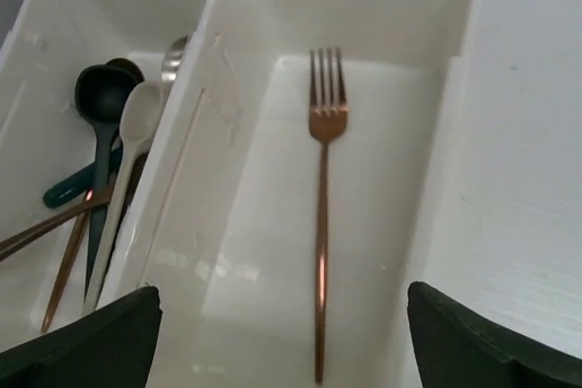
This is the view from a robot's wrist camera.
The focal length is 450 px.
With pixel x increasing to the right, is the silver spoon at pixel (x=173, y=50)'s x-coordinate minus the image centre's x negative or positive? Negative.
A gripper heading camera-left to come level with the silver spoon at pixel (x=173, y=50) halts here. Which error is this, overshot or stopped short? Stopped short.
